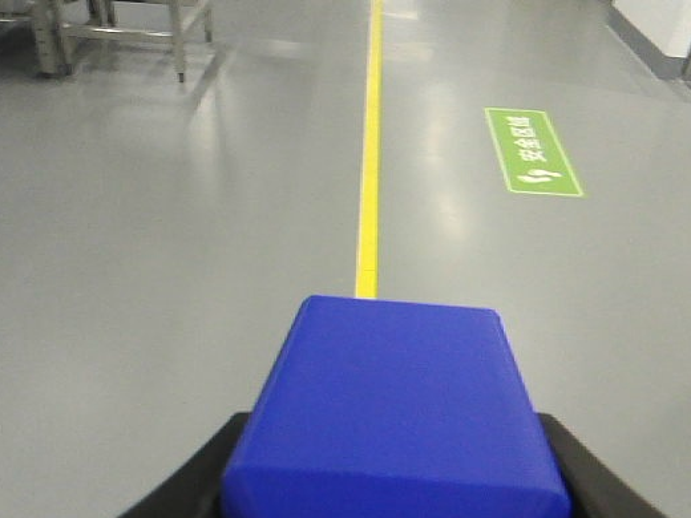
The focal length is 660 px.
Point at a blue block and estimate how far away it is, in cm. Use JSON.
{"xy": [394, 494], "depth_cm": 8.7}
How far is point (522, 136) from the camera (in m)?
2.720
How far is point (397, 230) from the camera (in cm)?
205.3
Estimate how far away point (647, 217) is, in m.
2.264
